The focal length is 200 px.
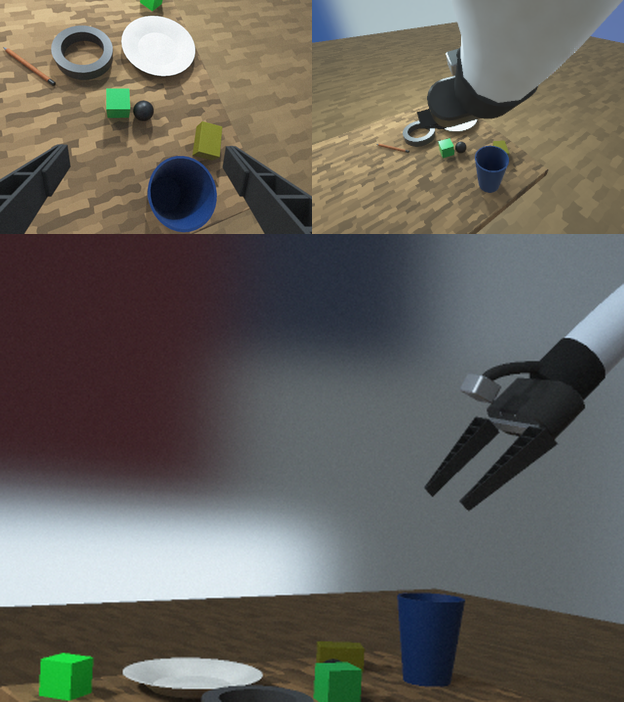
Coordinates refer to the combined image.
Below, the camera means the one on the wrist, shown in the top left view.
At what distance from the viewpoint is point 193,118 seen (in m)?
0.38

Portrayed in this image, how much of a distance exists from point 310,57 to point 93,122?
5.428 feet

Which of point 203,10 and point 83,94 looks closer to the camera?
point 83,94

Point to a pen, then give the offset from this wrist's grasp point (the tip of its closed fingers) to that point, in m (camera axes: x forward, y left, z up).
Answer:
(29, 66), offset (0.241, 0.219, 0.112)

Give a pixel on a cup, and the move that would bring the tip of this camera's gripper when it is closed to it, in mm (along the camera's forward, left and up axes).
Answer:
[181, 194], offset (202, -46, -100)

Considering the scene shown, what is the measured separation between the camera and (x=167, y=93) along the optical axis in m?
0.39

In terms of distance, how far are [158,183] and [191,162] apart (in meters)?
0.10

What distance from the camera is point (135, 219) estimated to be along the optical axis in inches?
11.88

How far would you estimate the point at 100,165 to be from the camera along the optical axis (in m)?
0.32

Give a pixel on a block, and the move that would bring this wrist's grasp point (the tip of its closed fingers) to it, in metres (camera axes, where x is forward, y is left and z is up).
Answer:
(118, 102), offset (0.210, 0.057, 0.045)

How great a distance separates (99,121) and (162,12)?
11.96 inches

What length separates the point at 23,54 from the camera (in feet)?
1.22

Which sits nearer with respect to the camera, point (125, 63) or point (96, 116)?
point (96, 116)

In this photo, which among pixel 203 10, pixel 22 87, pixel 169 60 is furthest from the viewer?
pixel 203 10

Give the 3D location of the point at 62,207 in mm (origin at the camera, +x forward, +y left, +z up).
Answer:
(291, 137, -132)

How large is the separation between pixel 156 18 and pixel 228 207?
40.1cm

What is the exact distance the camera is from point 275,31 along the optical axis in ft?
4.74

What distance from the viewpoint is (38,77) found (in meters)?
0.36

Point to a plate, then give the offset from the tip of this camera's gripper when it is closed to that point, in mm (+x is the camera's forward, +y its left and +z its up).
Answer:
(158,45), offset (312, -9, 174)

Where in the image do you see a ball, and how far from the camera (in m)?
[143,110], 0.332 m

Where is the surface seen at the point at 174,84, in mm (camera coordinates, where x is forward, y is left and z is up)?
(403, -38, 64)

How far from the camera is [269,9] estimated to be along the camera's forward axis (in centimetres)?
153.1
